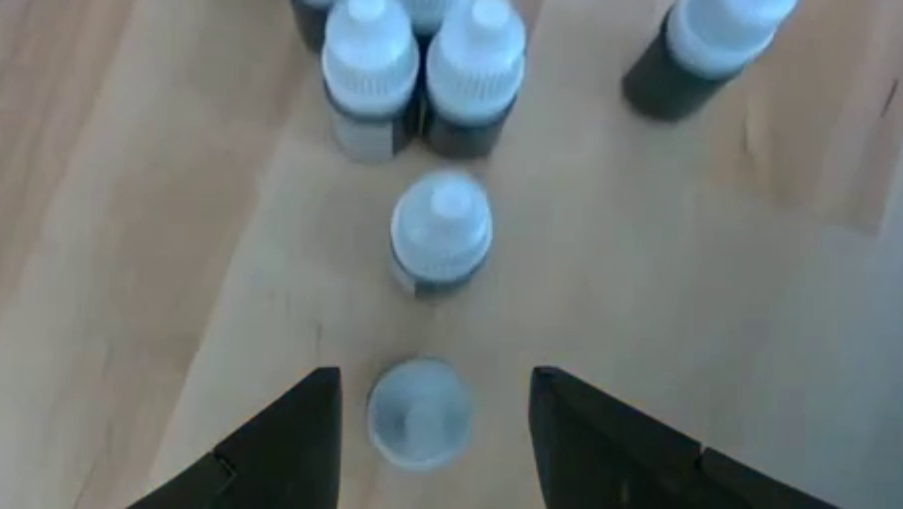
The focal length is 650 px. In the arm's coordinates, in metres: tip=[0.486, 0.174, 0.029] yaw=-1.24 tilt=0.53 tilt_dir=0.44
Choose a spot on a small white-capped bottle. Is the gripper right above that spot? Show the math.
Small white-capped bottle: at (441, 218)
Where the gripper would land: (447, 405)
Offset right in the picture: about -0.002 m
Offset up in the picture: about 0.029 m
Picture right, in the arm's axes = (cos(yaw), sin(yaw)) = (cos(-1.24), sin(-1.24)) = (0.325, -0.946)
Picture up, in the arm's axes = (-sin(yaw), cos(yaw)) = (0.946, 0.325)
Move = offset right * picture right + offset up * picture up = -0.002 * (0.325, -0.946) + 0.029 * (0.946, 0.325) = (0.027, 0.011) m
New position = tip + move = (0.486, 0.174) + (0.027, 0.011) = (0.513, 0.185) m
Length of the move = sqrt(0.027^2 + 0.011^2) = 0.029 m
Lined up (within 0.02 m)? 0.029 >= 0.02, so no
